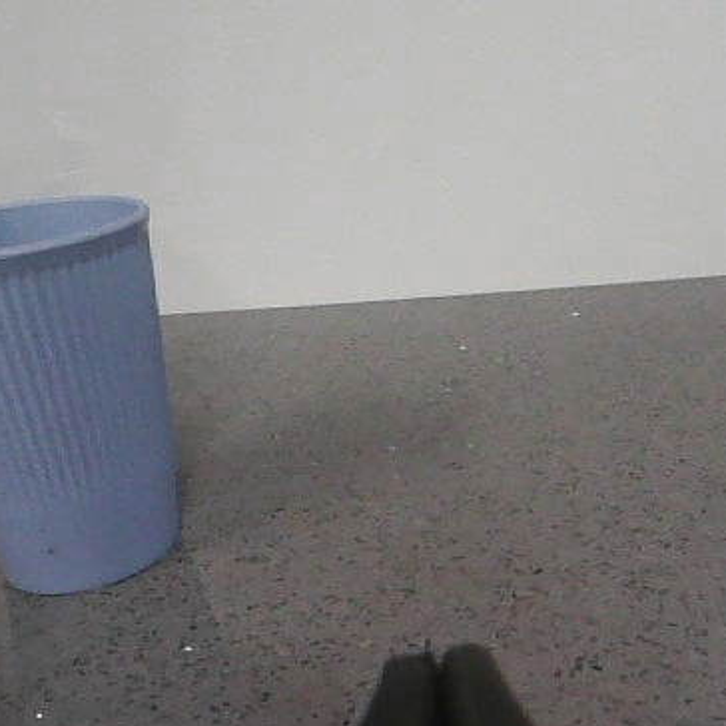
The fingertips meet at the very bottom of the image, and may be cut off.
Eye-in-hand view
Query: left or right of the jaws: the light blue ribbed cup near x=12, y=310
Options: right | left
Result: left
Query: how far away is the light blue ribbed cup near x=12, y=310 from the camera in this shot
Options: 0.180 meters | 0.255 meters
Result: 0.255 meters
